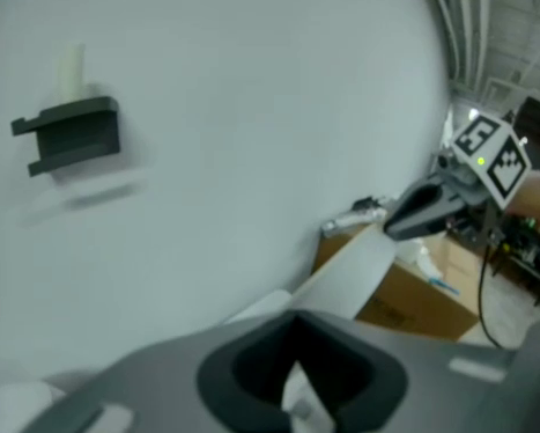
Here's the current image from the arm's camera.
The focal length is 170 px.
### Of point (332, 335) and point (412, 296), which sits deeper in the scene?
point (412, 296)

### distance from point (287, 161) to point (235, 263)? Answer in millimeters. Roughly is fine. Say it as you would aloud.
three hundred eighty-seven millimetres

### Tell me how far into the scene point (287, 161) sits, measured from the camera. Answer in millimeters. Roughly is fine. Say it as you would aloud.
five hundred forty-five millimetres

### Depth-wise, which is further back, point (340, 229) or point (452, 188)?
point (340, 229)

